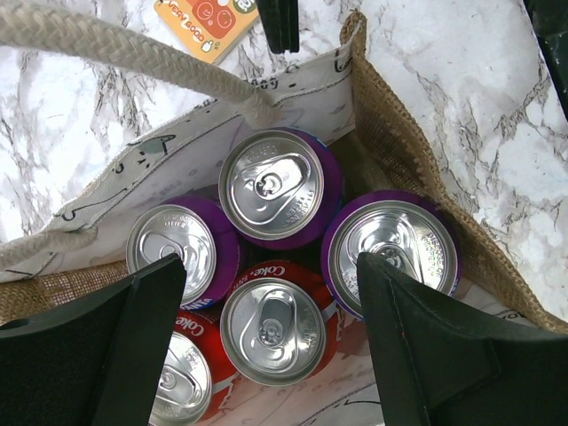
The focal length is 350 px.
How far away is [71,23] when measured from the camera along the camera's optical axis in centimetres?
8.2

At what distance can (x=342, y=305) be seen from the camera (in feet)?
0.534

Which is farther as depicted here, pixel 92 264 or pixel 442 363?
pixel 92 264

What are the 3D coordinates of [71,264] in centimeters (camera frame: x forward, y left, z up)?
(20.5, 12.8, -2.8)

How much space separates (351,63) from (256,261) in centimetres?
11.5

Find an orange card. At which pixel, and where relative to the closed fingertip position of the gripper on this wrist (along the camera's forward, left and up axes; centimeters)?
(206, 21), offset (14.3, 6.1, 18.4)

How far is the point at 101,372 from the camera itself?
0.272 ft

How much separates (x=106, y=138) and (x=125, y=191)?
7.50 inches

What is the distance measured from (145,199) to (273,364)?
11.1 centimetres

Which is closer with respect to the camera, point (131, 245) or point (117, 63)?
point (117, 63)

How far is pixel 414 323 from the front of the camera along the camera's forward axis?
85mm

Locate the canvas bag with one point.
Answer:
(417, 169)

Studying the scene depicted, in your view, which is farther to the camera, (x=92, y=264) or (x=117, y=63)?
(x=92, y=264)

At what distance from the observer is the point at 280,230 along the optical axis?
169 mm

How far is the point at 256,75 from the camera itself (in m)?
0.293

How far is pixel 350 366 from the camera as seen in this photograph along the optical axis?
0.172m

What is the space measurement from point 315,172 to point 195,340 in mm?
108

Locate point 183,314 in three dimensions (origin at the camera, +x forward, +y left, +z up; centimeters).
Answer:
(19.2, 5.8, -5.4)

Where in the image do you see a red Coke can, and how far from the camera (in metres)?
(273, 331), 0.169 metres

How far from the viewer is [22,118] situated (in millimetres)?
353
